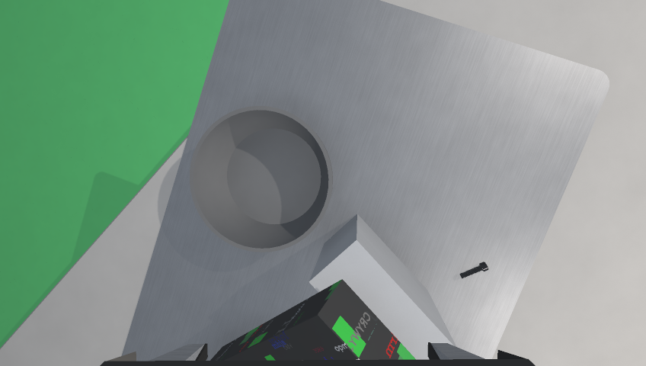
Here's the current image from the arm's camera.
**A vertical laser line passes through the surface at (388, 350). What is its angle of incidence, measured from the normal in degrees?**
56°

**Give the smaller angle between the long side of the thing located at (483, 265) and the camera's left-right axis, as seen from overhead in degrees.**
26°

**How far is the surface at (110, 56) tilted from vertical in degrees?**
90°

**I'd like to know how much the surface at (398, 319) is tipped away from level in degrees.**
0°

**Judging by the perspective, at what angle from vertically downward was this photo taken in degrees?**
7°

